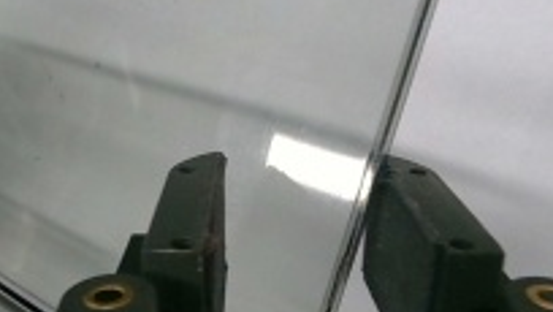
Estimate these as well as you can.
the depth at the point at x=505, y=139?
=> 6.2 in
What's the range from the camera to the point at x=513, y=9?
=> 6.9 in
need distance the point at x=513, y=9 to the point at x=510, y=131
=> 1.6 in
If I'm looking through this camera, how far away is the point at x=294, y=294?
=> 6.1 in
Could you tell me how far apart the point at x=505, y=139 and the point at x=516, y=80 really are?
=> 0.7 in
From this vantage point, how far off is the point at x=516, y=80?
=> 6.5 in
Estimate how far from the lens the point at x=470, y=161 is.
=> 6.2 in
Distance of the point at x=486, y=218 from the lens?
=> 5.9 in
